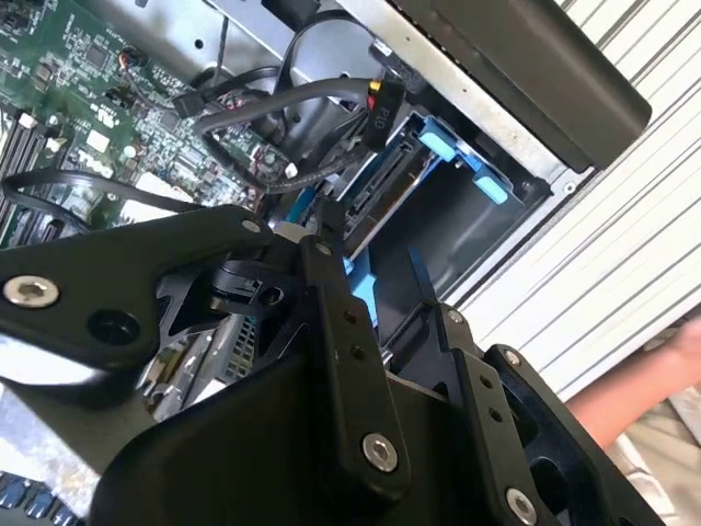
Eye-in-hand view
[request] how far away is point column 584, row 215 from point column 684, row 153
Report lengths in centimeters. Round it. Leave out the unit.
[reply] 8
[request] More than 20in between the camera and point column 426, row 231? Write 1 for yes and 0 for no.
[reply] 0
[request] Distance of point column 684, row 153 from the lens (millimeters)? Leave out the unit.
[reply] 340
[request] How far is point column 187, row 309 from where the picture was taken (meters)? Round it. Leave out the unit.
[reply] 0.10
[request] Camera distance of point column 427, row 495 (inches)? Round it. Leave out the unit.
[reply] 3
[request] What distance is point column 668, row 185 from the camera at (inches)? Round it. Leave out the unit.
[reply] 14
